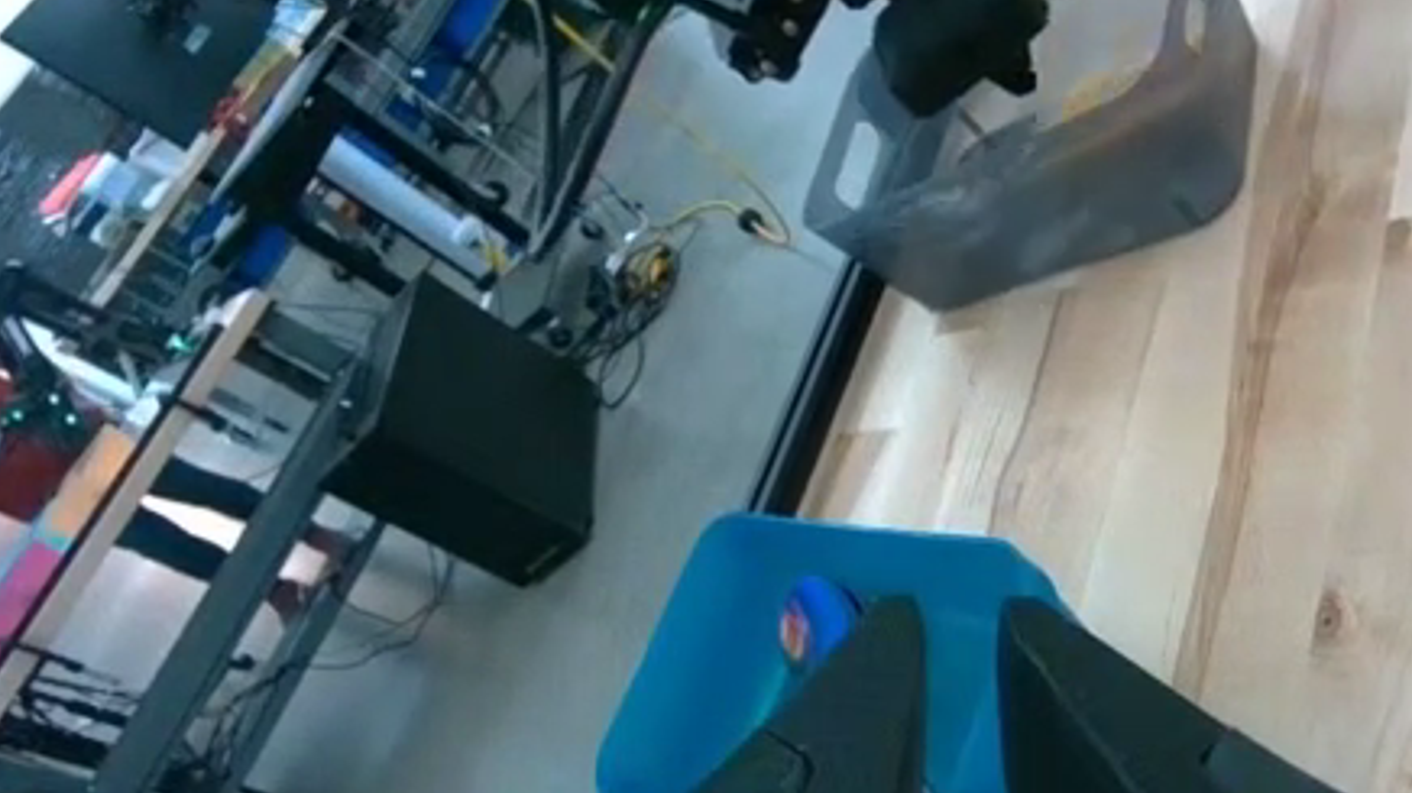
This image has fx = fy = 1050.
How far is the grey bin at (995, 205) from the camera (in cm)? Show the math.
Physical span ≈ 20.3 cm
Edges: (849, 252), (1245, 13)
Apparent span = sqrt((1245 - 849)^2 + (252 - 13)^2) = 463 px
Distance from the camera = focal length * physical span / apparent span = 1050 * 20.3 / 463 = 46.0 cm
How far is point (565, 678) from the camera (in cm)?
228.9
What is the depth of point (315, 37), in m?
2.983
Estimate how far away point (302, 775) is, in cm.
296.8
